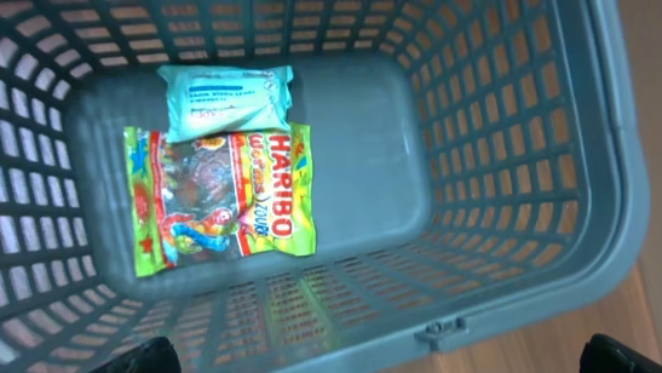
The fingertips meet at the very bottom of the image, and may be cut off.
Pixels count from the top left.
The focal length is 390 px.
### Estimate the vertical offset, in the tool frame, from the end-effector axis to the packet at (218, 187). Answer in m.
0.067 meters down

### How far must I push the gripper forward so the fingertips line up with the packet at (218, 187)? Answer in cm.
~28.3 centimeters

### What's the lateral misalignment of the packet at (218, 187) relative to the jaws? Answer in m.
0.158 meters to the left

